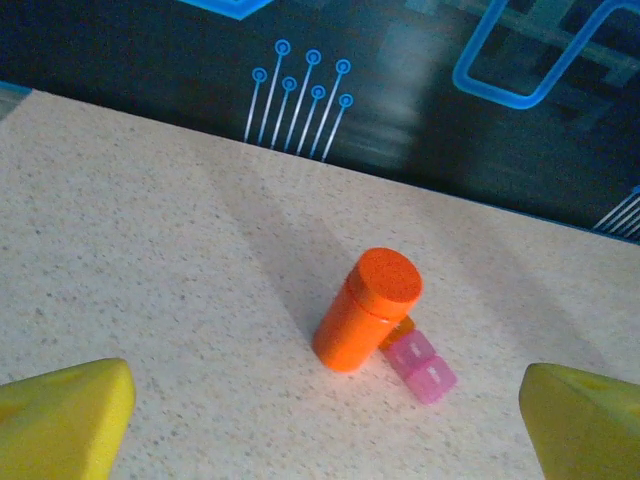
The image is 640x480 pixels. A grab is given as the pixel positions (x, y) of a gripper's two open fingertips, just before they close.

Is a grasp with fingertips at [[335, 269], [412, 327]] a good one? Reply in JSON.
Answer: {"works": true}

